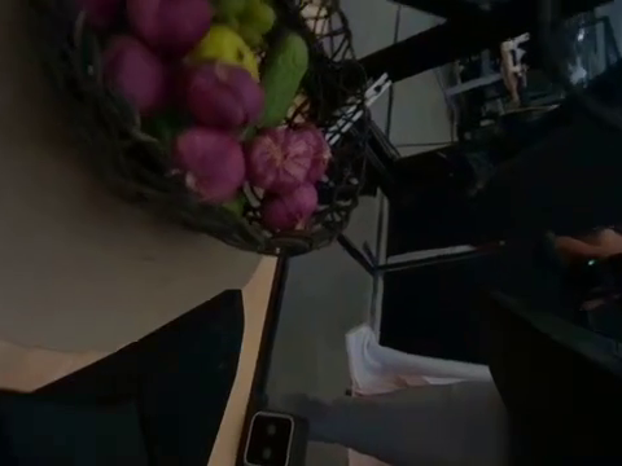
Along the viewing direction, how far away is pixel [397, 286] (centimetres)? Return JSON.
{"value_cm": 265.8}
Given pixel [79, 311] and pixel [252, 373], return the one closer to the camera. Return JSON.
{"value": "pixel [79, 311]"}
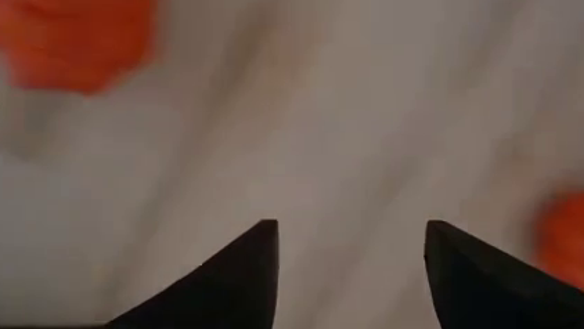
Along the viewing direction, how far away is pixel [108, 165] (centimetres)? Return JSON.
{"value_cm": 25.5}
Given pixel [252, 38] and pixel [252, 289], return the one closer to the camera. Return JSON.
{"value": "pixel [252, 289]"}
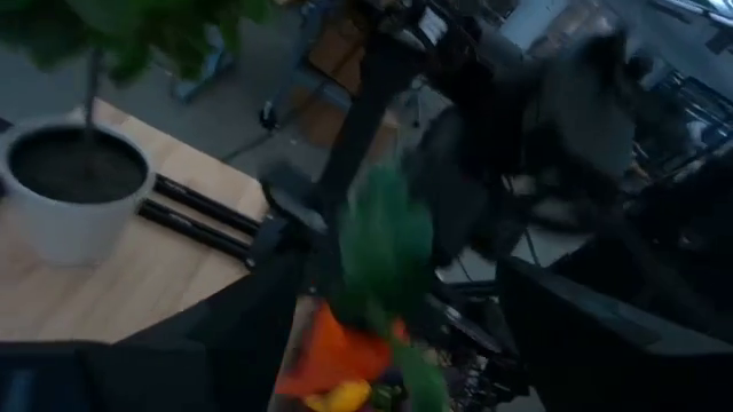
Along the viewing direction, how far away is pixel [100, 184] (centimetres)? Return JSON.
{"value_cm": 40.3}
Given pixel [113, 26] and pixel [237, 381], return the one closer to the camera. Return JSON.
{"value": "pixel [237, 381]"}
